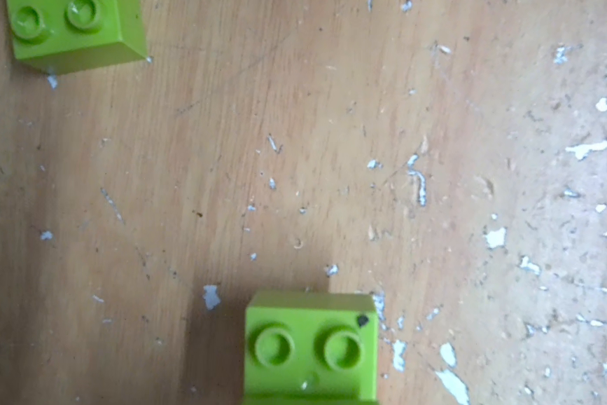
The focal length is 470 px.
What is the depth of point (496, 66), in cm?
14.4
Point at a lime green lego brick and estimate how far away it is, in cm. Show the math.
Location: (309, 333)
Edges: (245, 343), (376, 347)
Span in pixels = sqrt((376 - 245)**2 + (347 - 343)**2) = 131 px
Real span ~ 2.8 cm
Depth = focal length * real span / span in pixels = 470 * 2.8 / 131 = 10.0 cm
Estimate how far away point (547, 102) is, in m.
0.144
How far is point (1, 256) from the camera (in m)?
0.152
